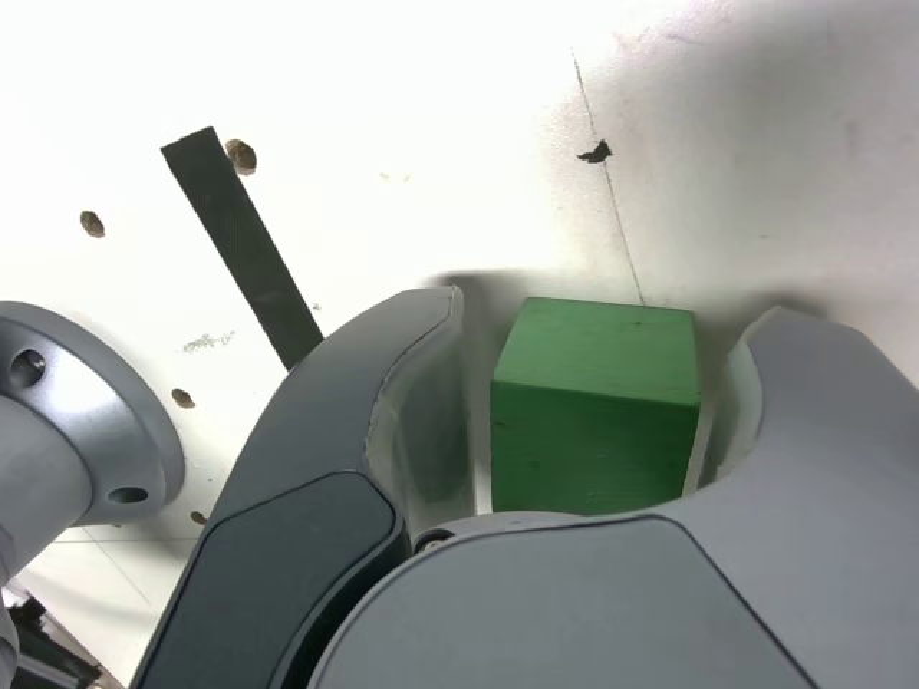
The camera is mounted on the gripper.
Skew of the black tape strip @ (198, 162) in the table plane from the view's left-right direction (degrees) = 68
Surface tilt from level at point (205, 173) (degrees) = 0
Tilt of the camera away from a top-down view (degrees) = 35
